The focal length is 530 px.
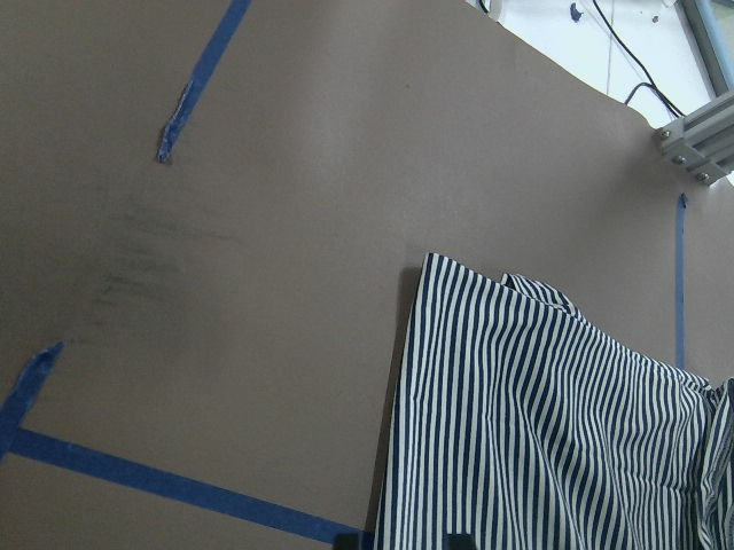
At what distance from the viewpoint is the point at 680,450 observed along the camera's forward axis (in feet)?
1.259

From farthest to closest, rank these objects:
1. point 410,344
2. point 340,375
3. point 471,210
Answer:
point 471,210 > point 410,344 > point 340,375

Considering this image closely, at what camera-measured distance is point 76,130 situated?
26.6cm

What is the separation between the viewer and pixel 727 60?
0.802m

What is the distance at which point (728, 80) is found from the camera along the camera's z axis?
0.791m

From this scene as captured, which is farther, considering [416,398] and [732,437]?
[732,437]

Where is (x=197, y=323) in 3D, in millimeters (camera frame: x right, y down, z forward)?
(-84, 23, 264)

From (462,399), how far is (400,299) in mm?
69

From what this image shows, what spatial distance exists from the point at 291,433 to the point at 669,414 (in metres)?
0.284

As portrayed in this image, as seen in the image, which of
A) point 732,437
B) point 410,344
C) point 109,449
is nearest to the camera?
point 109,449

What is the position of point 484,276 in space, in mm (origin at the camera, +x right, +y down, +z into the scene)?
(77, -1, 352)

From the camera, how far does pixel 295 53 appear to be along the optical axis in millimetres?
341

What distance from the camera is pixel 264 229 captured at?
0.295m

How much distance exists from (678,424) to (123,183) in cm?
40.1

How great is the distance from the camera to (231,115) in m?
0.307

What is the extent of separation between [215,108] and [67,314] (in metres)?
0.139

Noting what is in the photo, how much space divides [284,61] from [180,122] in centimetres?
8.4

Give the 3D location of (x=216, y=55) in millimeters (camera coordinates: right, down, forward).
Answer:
(-89, -131, 314)

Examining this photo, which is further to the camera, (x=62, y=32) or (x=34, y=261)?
(x=62, y=32)

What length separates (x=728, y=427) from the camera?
41.0cm

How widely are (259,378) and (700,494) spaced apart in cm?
32.9

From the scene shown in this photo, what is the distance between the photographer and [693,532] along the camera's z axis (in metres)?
0.364

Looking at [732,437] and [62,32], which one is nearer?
[62,32]
